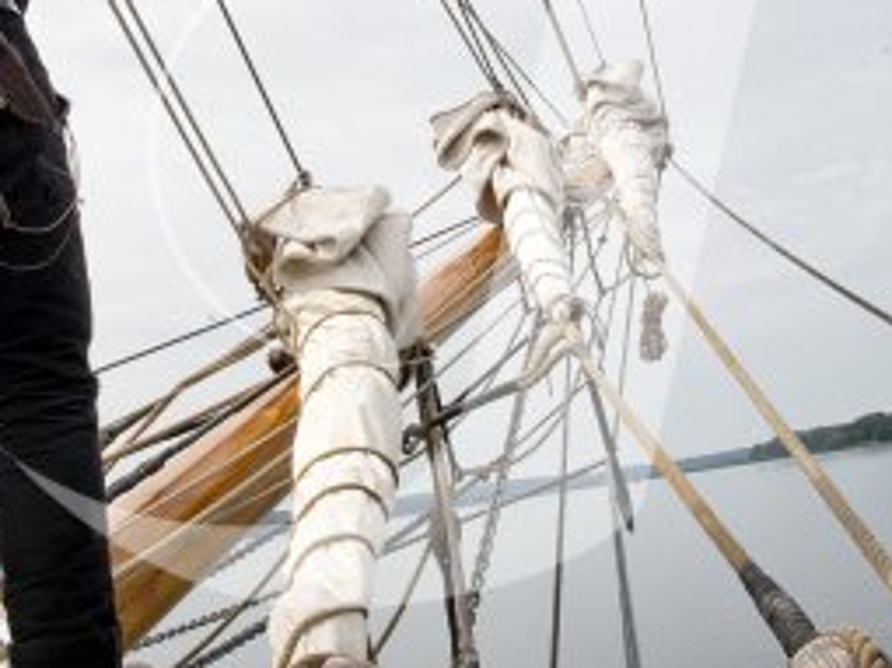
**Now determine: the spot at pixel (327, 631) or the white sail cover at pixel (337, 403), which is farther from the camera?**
The white sail cover at pixel (337, 403).

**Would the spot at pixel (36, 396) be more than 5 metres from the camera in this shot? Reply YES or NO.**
NO.

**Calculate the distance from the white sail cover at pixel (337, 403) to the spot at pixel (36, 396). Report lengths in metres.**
Approximately 0.7 metres.

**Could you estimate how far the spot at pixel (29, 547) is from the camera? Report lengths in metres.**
Approximately 2.1 metres.

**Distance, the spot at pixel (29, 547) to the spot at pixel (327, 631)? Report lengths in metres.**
Approximately 0.4 metres.

